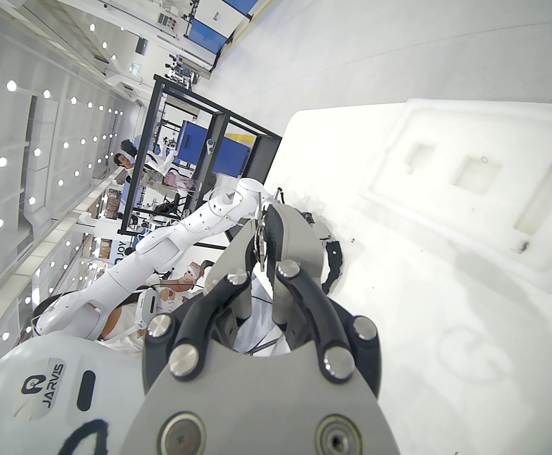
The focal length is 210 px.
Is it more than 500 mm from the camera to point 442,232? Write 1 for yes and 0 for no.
0
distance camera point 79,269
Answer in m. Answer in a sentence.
The camera sees point 79,269 at a depth of 5.047 m.
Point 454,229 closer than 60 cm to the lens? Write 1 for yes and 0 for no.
1
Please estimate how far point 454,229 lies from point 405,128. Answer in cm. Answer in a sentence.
Measured in 3D, the distance from point 454,229 to point 405,128 is 20.7 cm.
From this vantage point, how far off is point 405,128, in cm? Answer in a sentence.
Point 405,128 sits 37.1 cm from the camera.
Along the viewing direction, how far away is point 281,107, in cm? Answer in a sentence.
The estimated depth of point 281,107 from the camera is 200.5 cm.
